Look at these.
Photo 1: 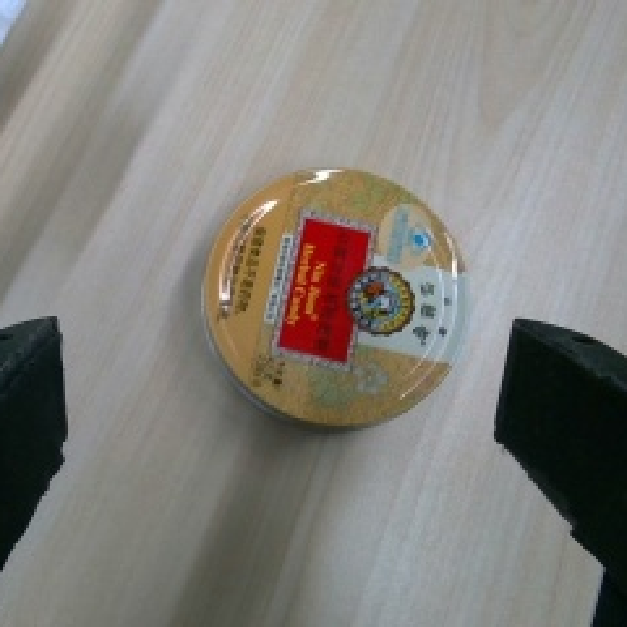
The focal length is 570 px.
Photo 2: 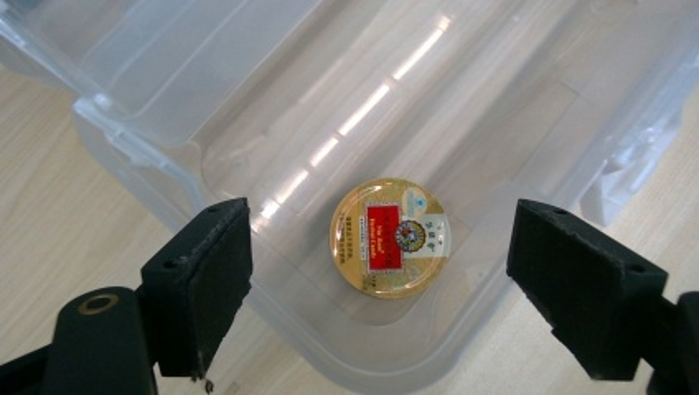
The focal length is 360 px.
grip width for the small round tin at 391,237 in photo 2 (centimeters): 6.8
